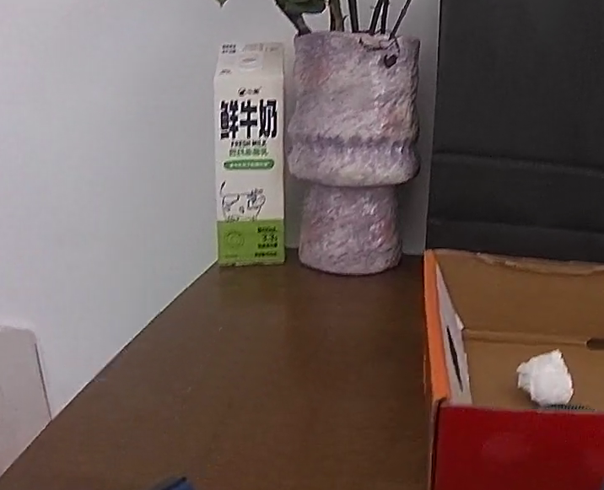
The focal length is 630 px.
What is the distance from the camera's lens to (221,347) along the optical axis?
48.1 centimetres

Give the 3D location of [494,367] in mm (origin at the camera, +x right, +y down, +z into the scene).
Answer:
(138, 87, 432)

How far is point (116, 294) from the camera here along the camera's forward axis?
0.85 m

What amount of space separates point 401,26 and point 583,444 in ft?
1.75

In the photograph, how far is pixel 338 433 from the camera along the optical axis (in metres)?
0.36

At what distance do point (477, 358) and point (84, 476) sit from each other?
0.29 meters

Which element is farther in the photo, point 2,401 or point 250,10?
point 2,401

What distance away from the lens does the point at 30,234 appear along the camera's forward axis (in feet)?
2.83

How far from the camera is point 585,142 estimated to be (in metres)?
0.55

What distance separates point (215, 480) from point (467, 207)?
382mm

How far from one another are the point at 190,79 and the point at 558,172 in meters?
0.44

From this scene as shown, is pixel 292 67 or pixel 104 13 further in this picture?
pixel 104 13

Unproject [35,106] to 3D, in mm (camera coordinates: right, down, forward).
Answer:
(-374, -198, 808)

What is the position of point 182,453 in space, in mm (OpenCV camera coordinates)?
(-72, 119, 349)

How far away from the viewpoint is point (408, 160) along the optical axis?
614 millimetres

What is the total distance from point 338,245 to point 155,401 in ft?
0.95

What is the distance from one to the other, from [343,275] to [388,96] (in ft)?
0.61

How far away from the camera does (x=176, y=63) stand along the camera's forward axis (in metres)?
0.75

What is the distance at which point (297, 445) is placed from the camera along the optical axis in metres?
0.35

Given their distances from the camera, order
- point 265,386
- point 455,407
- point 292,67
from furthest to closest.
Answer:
point 292,67 > point 265,386 > point 455,407

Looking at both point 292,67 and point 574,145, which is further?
point 292,67

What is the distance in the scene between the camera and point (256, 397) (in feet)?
1.34

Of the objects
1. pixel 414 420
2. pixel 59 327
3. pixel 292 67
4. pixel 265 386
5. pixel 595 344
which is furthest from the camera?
pixel 59 327
